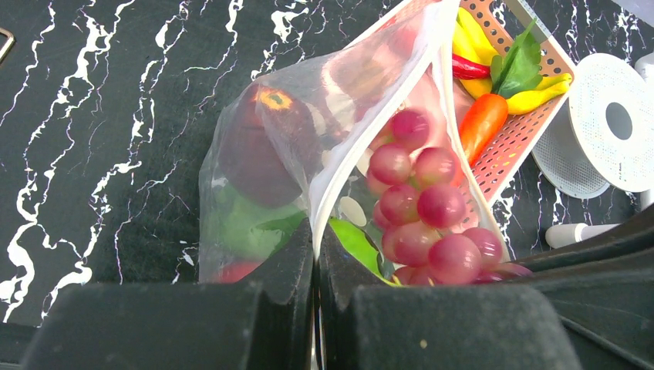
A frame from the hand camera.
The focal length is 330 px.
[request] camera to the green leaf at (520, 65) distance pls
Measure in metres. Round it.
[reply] Depth: 0.40 metres.
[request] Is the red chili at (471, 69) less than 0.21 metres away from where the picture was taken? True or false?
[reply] false
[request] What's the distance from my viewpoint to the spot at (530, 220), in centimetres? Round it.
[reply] 45 centimetres, roughly.
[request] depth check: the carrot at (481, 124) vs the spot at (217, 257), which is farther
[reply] My answer is the carrot at (481, 124).
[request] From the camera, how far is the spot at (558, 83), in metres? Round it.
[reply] It's 0.39 metres away.
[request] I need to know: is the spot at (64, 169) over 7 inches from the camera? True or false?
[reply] true
